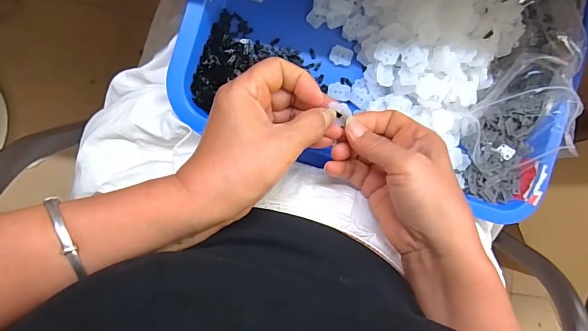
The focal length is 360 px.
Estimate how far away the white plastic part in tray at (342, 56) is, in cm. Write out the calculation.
Edge pixels: (330, 52), (351, 59)
Physical size ≈ 2.2 cm
Size in the image = √((351 - 330)² + (59 - 52)²) = 22 px
Distance = focal length × physical size / size in the image = 360 × 2.2 / 22 = 36.0 cm
